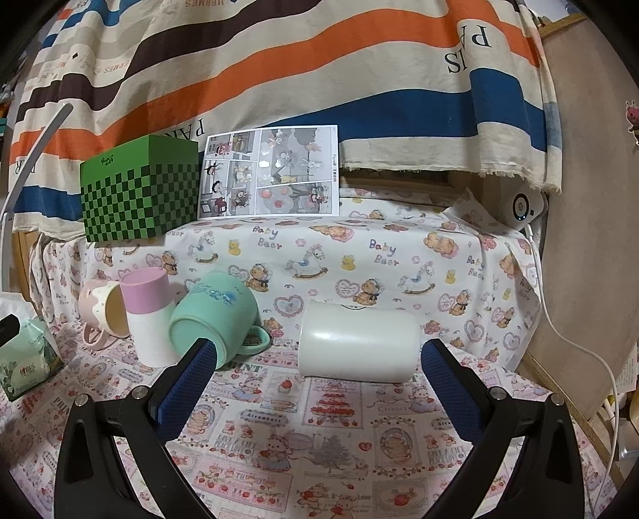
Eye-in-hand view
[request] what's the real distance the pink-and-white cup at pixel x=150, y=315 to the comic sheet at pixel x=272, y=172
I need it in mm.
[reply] Looks like 268 millimeters.
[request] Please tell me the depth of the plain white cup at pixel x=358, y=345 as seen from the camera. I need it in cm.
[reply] That's 21.4 centimeters.
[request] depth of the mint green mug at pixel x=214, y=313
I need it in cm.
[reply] The camera is 22.6 centimeters from the mint green mug at pixel x=214, y=313.
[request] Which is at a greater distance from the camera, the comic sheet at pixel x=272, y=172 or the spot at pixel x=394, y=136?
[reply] The comic sheet at pixel x=272, y=172 is the more distant one.
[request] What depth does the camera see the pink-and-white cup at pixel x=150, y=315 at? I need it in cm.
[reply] Approximately 22.2 centimeters.
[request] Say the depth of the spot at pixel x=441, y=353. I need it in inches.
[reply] It's 3.5 inches away.
